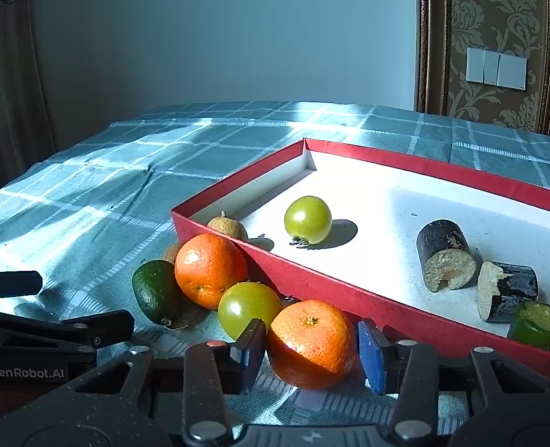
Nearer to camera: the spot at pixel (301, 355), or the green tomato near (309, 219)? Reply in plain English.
Looking at the spot at pixel (301, 355) and the green tomato near (309, 219), the camera sits closer to the spot at pixel (301, 355).
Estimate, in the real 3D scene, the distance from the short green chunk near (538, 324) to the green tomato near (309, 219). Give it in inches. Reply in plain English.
The direct distance between the short green chunk near (538, 324) and the green tomato near (309, 219) works out to 6.3 inches.
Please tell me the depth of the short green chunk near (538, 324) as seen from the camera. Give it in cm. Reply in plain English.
Along the camera's viewing axis, the short green chunk near (538, 324) is 12.8 centimetres out.
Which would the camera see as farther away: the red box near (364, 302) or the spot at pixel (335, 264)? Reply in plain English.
Of the red box near (364, 302) and the spot at pixel (335, 264), the one with the larger depth is the spot at pixel (335, 264).
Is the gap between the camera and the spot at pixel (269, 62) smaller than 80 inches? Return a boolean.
true
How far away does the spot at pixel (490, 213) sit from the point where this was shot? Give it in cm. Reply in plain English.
The estimated depth of the spot at pixel (490, 213) from the camera is 26.9 centimetres.
